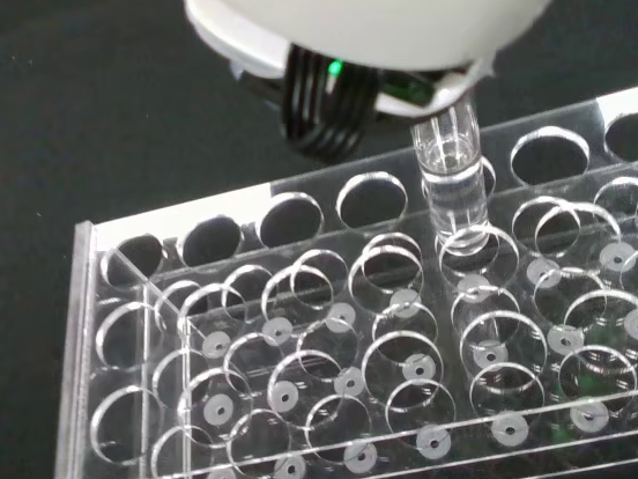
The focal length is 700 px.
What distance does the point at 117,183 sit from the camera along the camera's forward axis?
32.0cm

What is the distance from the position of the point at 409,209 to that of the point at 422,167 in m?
0.02

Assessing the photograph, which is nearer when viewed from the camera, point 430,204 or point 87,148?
point 430,204

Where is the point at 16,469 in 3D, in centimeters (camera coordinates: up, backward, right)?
(-8.5, -26.1, -11.2)

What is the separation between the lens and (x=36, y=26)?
39.4cm

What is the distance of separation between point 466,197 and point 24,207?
22.4cm

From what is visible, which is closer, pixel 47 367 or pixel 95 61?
pixel 47 367

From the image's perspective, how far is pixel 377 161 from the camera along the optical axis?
0.20 meters

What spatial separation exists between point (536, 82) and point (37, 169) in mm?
229

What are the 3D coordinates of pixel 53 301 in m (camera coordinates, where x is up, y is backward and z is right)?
(-0.026, -0.296, -0.111)

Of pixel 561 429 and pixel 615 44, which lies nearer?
pixel 561 429

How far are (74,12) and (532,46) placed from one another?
0.803 ft

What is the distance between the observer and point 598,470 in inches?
8.37

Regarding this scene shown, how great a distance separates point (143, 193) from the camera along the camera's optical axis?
31.3 centimetres

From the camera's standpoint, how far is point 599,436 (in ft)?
0.69

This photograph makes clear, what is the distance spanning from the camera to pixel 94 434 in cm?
18.3

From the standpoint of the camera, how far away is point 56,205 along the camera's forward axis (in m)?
0.32
